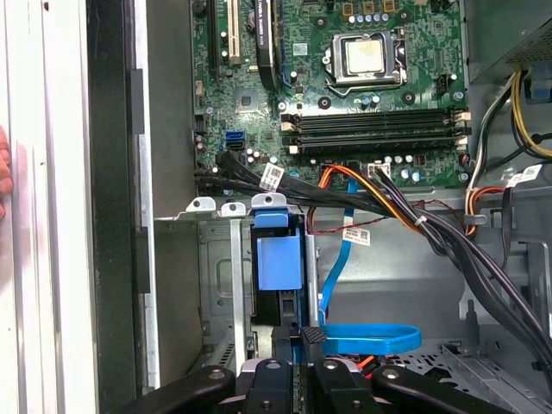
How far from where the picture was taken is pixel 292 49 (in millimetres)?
315

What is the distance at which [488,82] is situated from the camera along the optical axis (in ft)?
1.007

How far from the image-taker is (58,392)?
13.45 inches

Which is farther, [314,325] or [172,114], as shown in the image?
[172,114]

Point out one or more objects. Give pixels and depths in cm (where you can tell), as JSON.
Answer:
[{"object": "metal drive cage", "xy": [220, 285], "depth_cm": 32.7}, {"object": "motherboard", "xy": [345, 86], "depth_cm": 30.9}, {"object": "blue data cable", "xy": [371, 339]}]

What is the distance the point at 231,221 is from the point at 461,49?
0.907 feet

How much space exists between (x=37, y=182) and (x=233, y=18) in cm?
25.7

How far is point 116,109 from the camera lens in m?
0.159

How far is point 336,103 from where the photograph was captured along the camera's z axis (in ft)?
1.019

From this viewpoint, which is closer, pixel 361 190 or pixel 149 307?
pixel 149 307

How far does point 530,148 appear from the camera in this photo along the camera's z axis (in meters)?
0.270

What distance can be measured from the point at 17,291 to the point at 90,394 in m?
0.129

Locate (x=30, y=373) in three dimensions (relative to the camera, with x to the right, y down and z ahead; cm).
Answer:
(-24.8, 16.5, 34.4)

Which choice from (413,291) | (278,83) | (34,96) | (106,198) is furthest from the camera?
(34,96)

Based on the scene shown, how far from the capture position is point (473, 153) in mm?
307

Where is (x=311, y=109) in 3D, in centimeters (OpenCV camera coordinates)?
(3.4, -9.4, 31.2)

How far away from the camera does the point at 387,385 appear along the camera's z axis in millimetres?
97

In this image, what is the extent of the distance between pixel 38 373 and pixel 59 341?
39 mm
